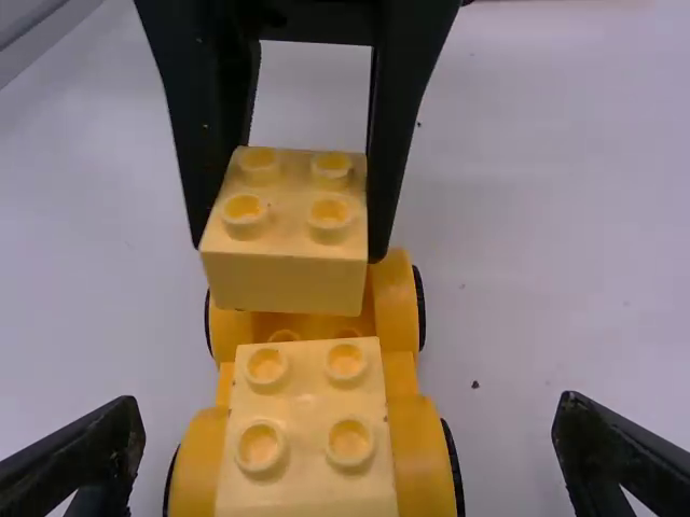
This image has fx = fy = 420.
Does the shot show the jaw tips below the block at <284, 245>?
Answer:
Yes.
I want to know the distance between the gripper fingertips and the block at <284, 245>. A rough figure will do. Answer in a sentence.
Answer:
From the end effector fingertips to the block at <284, 245> it is 43 millimeters.
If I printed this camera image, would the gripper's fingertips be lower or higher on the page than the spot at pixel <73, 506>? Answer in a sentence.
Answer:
The gripper's fingertips are higher in the camera image.
